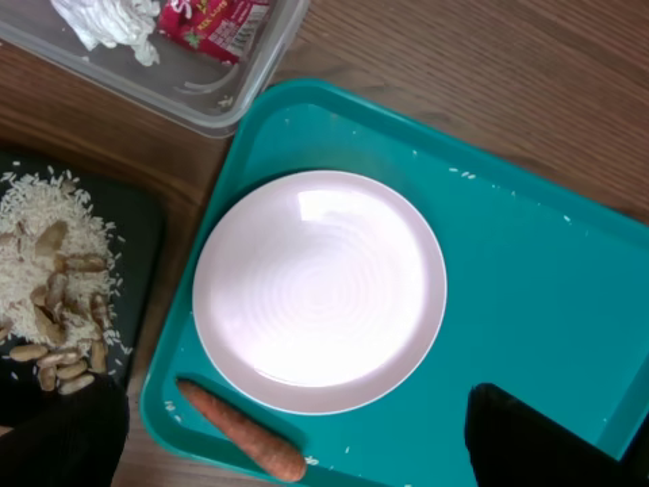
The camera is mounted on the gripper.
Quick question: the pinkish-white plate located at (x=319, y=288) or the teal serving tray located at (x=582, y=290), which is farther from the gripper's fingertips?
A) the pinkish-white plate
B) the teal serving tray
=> B)
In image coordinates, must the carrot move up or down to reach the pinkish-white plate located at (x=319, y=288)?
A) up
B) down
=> A)
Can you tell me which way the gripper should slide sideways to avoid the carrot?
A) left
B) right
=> B)
